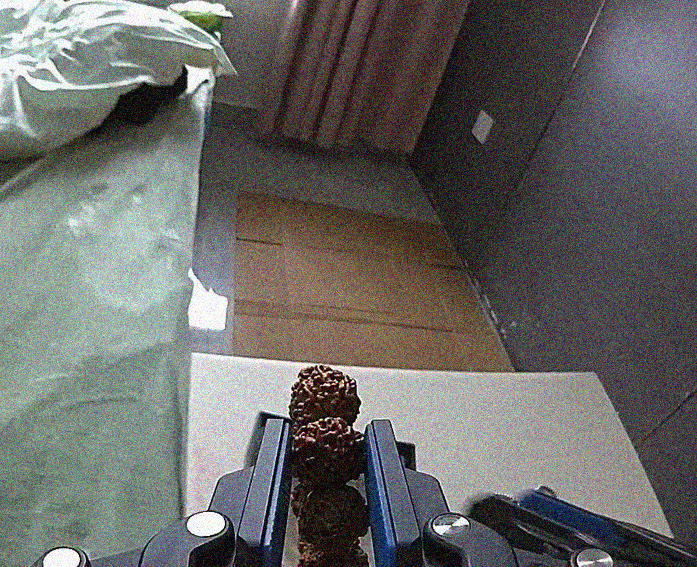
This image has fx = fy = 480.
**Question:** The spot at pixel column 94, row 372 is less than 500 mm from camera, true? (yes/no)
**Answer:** Yes.

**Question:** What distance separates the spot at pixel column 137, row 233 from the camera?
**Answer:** 449 mm.

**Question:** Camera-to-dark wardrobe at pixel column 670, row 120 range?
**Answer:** 721 mm.

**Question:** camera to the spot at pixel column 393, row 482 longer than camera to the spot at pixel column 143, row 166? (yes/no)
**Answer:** No.

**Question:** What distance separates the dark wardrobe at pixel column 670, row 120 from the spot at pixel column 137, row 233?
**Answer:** 909 mm.

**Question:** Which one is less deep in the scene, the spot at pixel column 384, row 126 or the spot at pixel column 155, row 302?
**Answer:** The spot at pixel column 155, row 302.

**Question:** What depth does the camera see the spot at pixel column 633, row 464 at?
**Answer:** 394 mm.

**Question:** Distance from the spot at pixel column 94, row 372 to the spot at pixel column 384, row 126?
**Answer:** 1518 mm.

